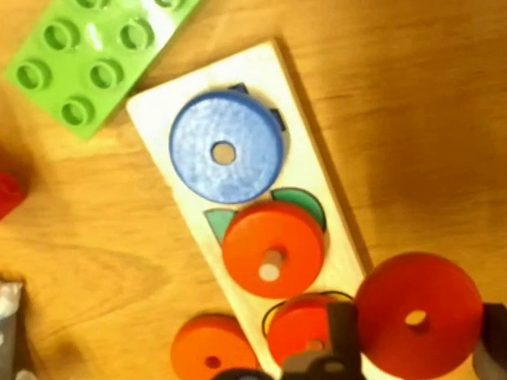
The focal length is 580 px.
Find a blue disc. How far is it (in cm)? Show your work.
Location: (199, 140)
Opposite edges: (180, 111), (274, 182)
Apparent size = √((274 - 180)² + (182 - 111)²) = 118 px
Real size ≈ 3.6 cm
Distance from the camera = focal length × real size / apparent size = 580 × 3.6 / 118 = 17.7 cm
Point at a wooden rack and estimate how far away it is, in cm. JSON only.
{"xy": [302, 158], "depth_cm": 19.3}
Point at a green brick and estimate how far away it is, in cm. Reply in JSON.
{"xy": [103, 49], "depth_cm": 17.1}
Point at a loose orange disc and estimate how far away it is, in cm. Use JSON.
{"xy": [208, 340], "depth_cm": 23.3}
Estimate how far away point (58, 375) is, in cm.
26.3
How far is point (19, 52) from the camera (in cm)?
17.3
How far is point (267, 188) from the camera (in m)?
0.19
